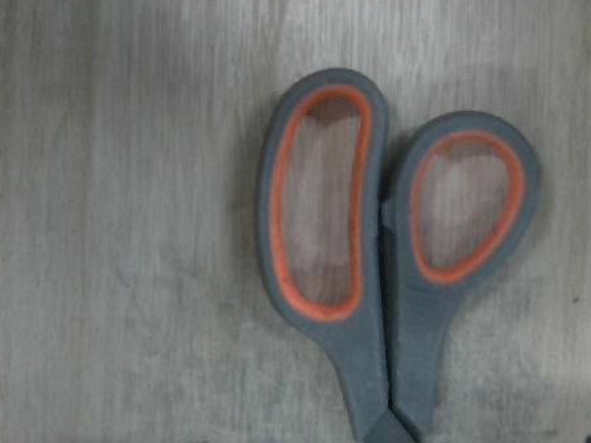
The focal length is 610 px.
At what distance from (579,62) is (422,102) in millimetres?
45

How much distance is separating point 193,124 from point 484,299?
98 millimetres

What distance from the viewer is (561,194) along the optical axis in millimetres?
171

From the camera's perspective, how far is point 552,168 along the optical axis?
171 mm

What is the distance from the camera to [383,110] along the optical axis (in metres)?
0.17

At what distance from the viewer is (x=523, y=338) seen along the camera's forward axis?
17.6 centimetres

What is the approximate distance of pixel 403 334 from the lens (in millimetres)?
167

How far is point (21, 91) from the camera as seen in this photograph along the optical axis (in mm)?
178

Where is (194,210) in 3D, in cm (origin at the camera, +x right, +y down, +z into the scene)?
(-2.9, -0.3, 17.8)

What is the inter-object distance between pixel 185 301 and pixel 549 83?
121mm

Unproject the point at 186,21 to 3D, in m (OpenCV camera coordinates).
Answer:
(-0.030, -0.055, 0.174)

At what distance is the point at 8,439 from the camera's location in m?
0.19

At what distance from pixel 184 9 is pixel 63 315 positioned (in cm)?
9.4

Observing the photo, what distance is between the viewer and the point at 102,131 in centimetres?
17.8

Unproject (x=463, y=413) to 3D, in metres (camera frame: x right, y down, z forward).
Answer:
(0.050, 0.058, 0.179)

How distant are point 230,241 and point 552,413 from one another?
0.11 m

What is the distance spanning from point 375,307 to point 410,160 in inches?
1.64

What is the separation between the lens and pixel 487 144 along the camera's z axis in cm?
16.8
